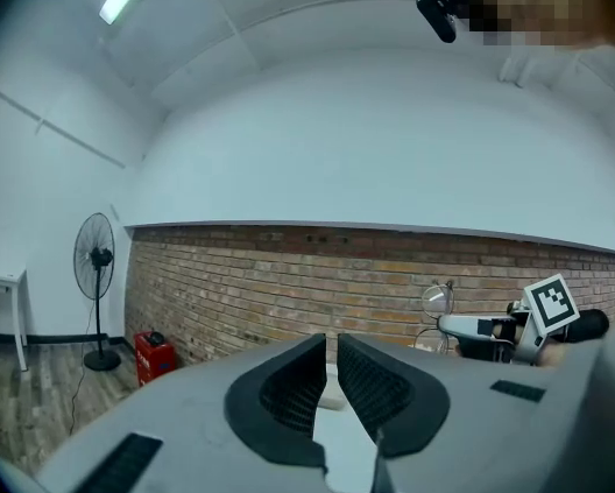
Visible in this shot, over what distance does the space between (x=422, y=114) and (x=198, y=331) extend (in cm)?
192.4

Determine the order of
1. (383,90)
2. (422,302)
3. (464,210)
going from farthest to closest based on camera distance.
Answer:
(383,90) → (422,302) → (464,210)

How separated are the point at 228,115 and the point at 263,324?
160.6 cm

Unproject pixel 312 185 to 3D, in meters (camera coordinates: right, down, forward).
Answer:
(0.023, -0.295, 0.830)

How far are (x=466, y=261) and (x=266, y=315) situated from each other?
1066mm

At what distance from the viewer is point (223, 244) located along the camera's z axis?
3.672 feet

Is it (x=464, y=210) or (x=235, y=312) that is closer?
(x=464, y=210)

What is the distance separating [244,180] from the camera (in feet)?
3.247

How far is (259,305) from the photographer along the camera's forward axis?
37.10 inches

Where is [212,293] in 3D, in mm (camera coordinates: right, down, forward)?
(-622, 300, 1070)

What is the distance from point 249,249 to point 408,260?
2.858 feet

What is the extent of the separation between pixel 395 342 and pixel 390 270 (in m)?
0.336

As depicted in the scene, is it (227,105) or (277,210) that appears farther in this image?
(227,105)

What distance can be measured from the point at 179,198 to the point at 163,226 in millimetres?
477

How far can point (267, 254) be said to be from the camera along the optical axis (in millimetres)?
993

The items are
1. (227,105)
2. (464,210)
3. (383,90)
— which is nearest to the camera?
(464,210)

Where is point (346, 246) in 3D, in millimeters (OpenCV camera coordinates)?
(194, 0, 860)

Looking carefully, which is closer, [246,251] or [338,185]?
[338,185]

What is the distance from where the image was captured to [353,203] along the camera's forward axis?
0.746 metres

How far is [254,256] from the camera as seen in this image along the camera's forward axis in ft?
3.341

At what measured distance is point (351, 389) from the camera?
0.088 meters

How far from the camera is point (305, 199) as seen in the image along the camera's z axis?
0.826m

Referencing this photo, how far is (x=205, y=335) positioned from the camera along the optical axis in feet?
3.370
